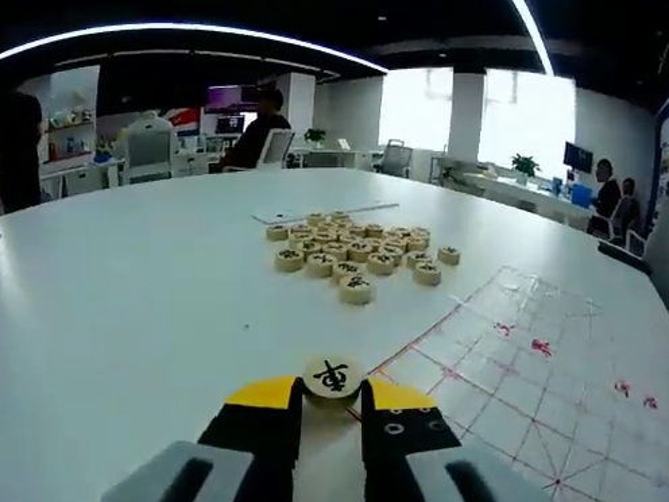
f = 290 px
> How far is the bench at (101, 305) located from the spot at pixel (482, 91)?
1. 209 in
2. 449 in
1
> depth from camera for the bench at (101, 305)
1. 7 in
2. 4 in
1
> What depth does the camera see the chessboard at (519, 373) at?
1. 6 in
2. 3 in
3. 12 in
4. 24 in
1
